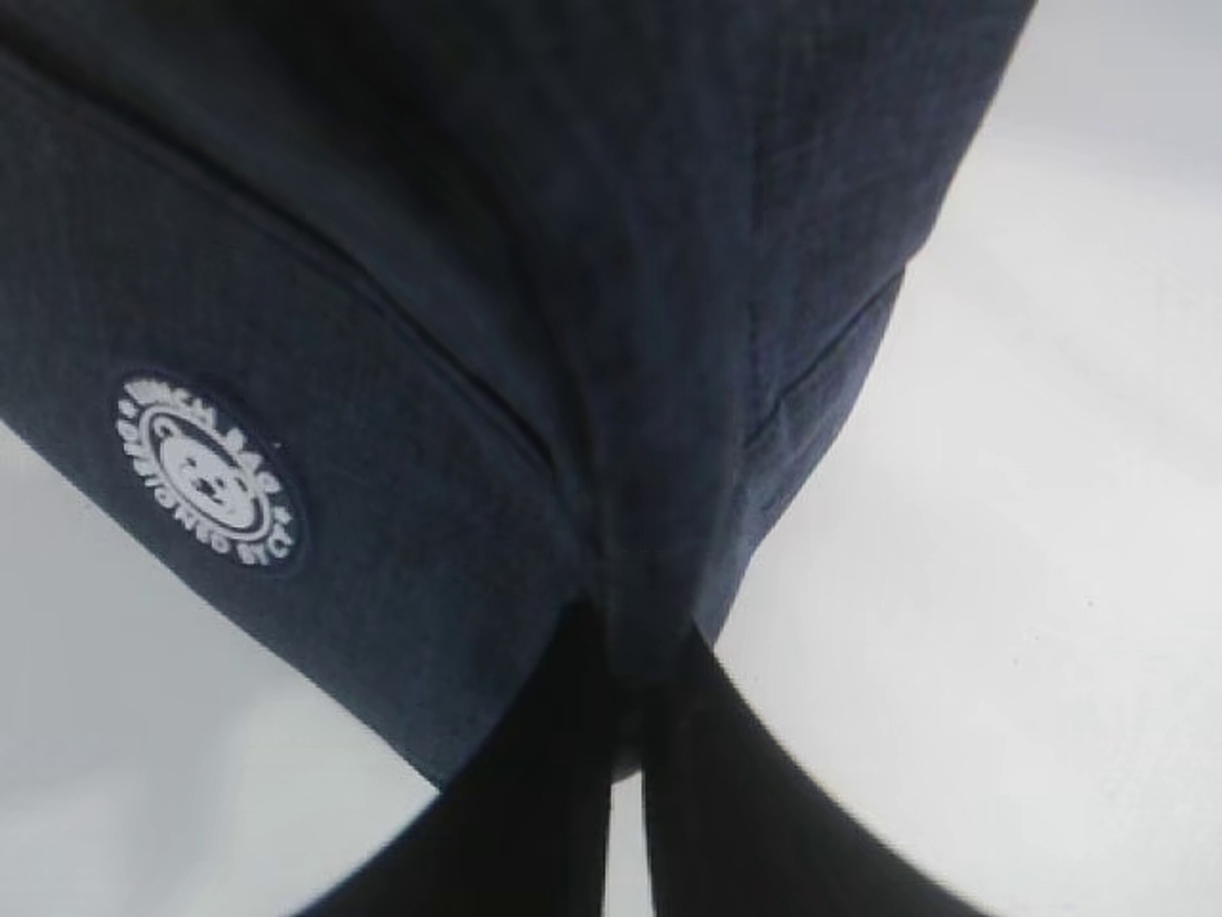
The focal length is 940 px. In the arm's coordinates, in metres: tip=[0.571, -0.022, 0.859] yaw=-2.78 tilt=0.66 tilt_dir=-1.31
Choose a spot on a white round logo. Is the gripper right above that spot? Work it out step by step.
White round logo: at (205, 469)
Where the gripper would land: (587, 705)
Error right in the picture: about -0.064 m
Error up in the picture: about 0.035 m
Picture right, in the arm's axes = (cos(yaw), sin(yaw)) = (cos(-2.78), sin(-2.78)) = (-0.935, -0.354)
Picture up, in the arm's axes = (-sin(yaw), cos(yaw)) = (0.354, -0.935)
Move = error right * picture right + error up * picture up = -0.064 * (-0.935, -0.354) + 0.035 * (0.354, -0.935) = (0.072, -0.010) m
Goal = tip + move = (0.571, -0.022) + (0.072, -0.010) = (0.643, -0.032) m
Distance to move = sqrt(0.072^2 + (-0.010)^2) = 0.073 m
Lined up (within 0.02 m)? 0.073 >= 0.02, so no
